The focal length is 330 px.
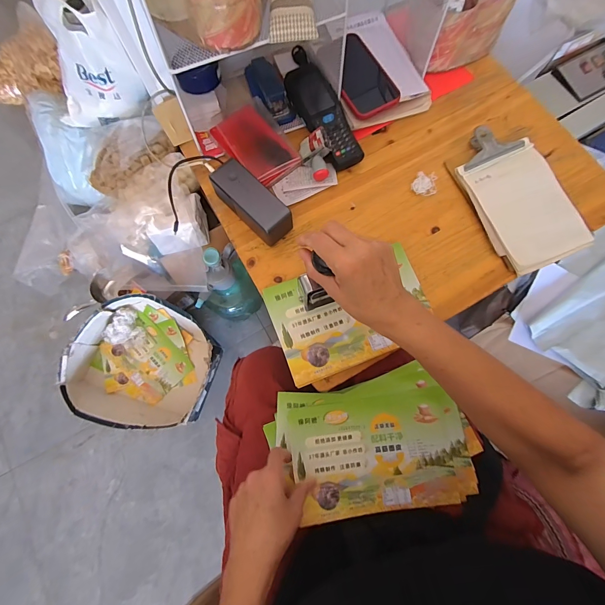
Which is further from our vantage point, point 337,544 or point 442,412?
point 442,412

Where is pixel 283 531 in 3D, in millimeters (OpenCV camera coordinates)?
(-19, 235, 339)

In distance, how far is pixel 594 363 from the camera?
0.704 meters

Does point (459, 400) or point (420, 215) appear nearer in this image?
point (459, 400)

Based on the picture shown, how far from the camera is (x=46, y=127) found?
885 millimetres

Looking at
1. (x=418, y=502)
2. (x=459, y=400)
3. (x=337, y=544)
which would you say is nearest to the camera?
(x=459, y=400)

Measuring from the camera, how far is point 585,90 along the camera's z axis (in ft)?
2.865

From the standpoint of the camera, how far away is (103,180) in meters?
0.800

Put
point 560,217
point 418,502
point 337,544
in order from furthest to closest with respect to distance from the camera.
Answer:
point 560,217 → point 418,502 → point 337,544

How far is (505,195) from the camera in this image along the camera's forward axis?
49.5 centimetres

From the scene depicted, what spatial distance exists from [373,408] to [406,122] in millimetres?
459

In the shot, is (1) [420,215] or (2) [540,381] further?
(2) [540,381]

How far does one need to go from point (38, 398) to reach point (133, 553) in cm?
50.0

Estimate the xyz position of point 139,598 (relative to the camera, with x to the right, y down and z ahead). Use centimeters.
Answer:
(-40.3, 73.3, 81.8)

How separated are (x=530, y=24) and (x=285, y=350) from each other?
123.3 centimetres

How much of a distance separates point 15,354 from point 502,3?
1.389m

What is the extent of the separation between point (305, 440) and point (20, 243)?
1.163 m

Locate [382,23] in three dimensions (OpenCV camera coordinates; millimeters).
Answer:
(137, -478, 567)

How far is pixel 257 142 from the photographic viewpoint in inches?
20.57

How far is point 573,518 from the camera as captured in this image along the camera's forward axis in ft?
0.913

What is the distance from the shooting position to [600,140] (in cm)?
101.2

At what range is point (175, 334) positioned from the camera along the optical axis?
0.836m

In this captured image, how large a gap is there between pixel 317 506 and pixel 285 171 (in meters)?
0.477
